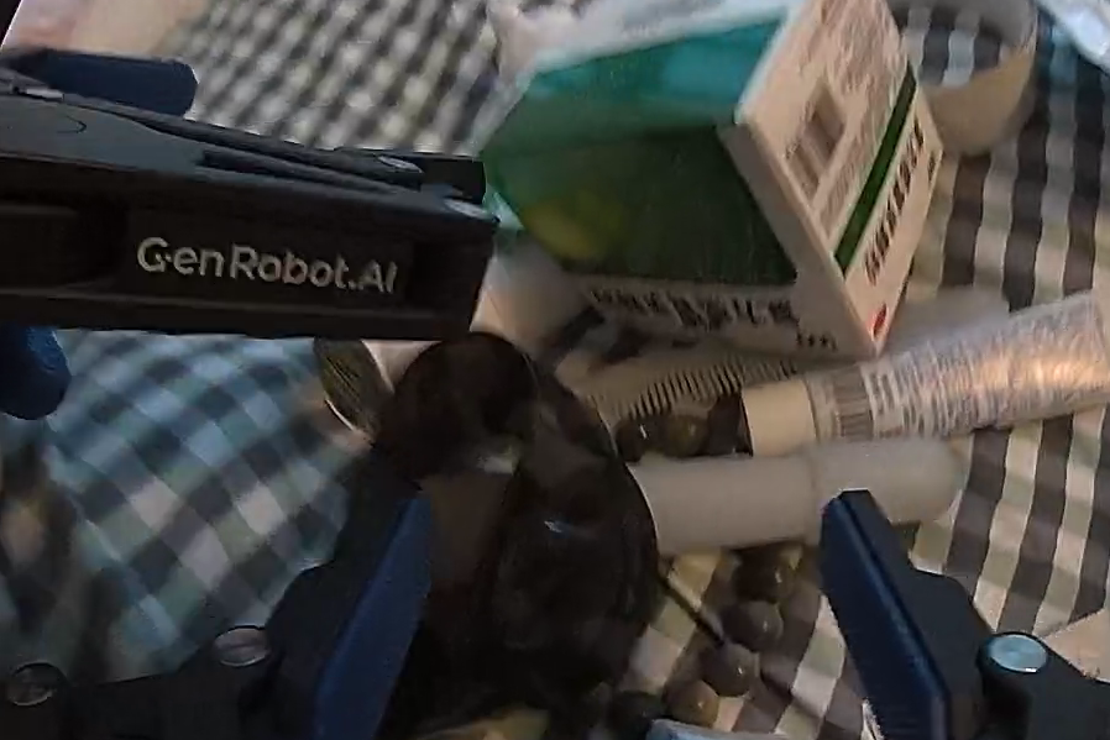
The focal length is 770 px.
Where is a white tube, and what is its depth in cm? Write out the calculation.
Position in the image: (708, 505)
Edge pixels: (796, 453), (802, 540)
Span in the image = sqrt((802 - 796)^2 + (540 - 453)^2) = 87 px
True span: about 1.9 cm
Depth = focal length * true span / span in the image = 770 * 1.9 / 87 = 16.8 cm
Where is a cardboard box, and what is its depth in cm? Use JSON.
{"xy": [723, 148], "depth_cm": 14.5}
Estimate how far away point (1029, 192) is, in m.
0.202
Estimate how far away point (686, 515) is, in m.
0.159
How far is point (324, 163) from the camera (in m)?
0.102
